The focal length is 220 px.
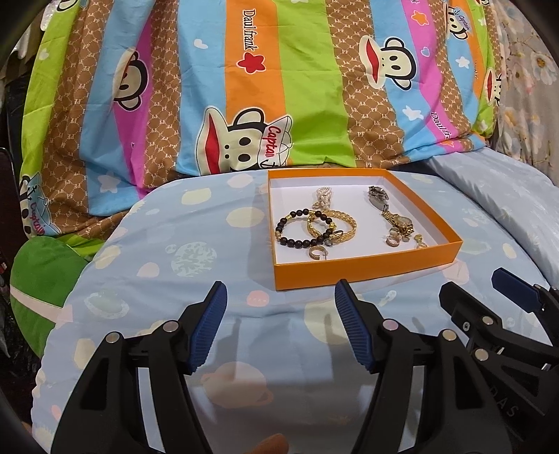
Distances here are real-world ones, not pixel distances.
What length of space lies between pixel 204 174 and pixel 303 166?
0.217 meters

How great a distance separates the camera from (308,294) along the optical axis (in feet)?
0.578

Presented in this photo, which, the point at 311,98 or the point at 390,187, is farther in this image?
the point at 311,98

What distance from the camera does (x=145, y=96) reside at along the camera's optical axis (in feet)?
1.376

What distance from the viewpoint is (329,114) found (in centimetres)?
42.7

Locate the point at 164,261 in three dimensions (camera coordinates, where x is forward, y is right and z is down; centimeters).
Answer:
(21.2, -12.7, 3.8)

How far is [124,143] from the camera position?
41.1 cm

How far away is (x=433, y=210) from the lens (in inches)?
8.69

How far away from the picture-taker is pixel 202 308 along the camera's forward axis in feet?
0.276

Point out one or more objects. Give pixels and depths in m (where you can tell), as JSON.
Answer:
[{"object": "striped monkey-print quilt", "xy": [280, 87], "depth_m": 0.413}, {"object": "orange box", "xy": [363, 269], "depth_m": 0.173}, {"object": "black bead bracelet", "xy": [297, 231]}, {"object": "green cushion", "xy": [42, 279]}, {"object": "gold chain bracelet", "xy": [344, 224]}, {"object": "gold watch", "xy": [402, 220], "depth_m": 0.238}]

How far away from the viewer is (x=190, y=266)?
0.205 meters

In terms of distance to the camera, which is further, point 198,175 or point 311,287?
point 198,175

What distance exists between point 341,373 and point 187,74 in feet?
1.880

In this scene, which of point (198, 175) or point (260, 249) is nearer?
point (260, 249)

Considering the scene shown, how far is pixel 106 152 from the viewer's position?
14.40 inches

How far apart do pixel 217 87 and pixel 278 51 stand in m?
0.188

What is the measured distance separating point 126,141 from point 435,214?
652 mm

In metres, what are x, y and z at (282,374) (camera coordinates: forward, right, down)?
(0.121, 0.002, 0.100)
